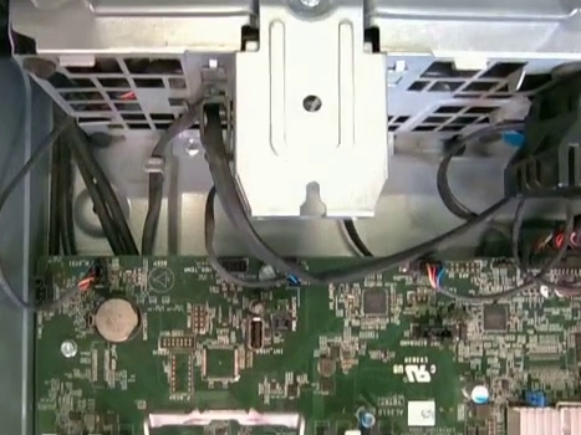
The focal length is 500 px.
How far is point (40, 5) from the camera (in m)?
0.158
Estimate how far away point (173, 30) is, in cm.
15.9
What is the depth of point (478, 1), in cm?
15.8
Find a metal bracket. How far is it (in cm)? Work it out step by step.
Pixel: (310, 95)
Edge pixels: (235, 91), (386, 91)
Apparent size = 386 - 235 = 151 px
Real size ≈ 4.8 cm
Depth = focal length * real size / apparent size = 500 * 4.8 / 151 = 15.9 cm
